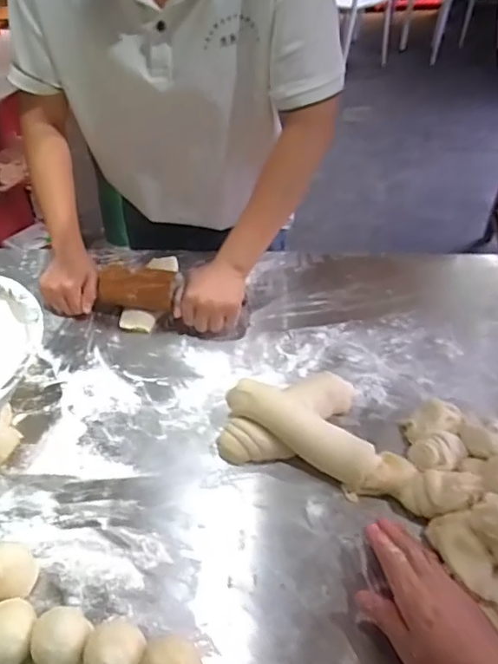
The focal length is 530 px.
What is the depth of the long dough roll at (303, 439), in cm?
61.4
